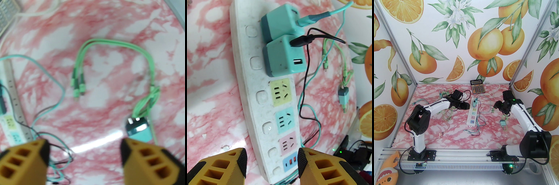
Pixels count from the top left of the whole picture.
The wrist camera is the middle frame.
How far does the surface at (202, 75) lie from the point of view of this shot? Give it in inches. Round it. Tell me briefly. The surface at (202, 75) sits about 5 inches away.
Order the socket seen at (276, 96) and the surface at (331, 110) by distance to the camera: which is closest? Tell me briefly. The nearer one is the socket seen at (276, 96).
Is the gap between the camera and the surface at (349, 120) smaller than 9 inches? nope
